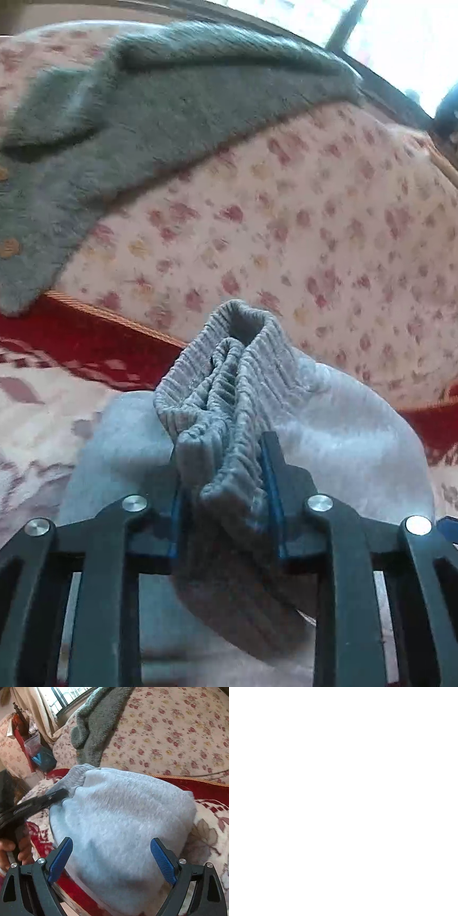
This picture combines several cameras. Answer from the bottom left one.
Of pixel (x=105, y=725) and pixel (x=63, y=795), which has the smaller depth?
Pixel (x=63, y=795).
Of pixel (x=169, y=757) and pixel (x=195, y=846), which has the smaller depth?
Pixel (x=195, y=846).
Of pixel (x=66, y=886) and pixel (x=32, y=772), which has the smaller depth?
Pixel (x=66, y=886).
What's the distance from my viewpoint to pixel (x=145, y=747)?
Approx. 39.6 cm.
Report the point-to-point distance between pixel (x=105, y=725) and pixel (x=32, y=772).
Approx. 132.5 cm.
